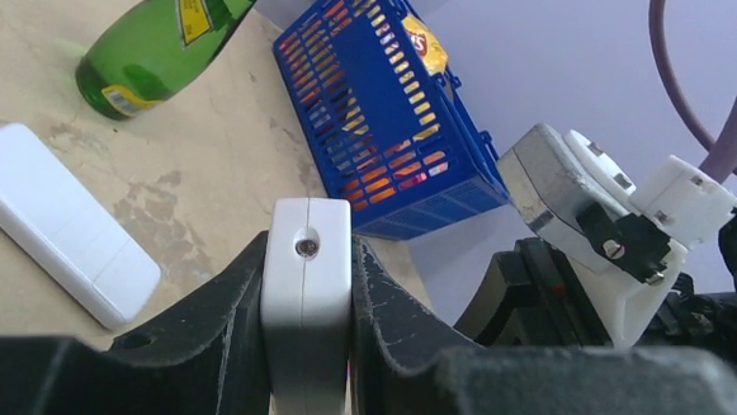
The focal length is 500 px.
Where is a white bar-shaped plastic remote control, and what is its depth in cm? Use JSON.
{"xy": [4, 169], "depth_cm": 26.9}
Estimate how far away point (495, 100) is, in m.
0.89
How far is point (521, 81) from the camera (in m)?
0.87
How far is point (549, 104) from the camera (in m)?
0.84
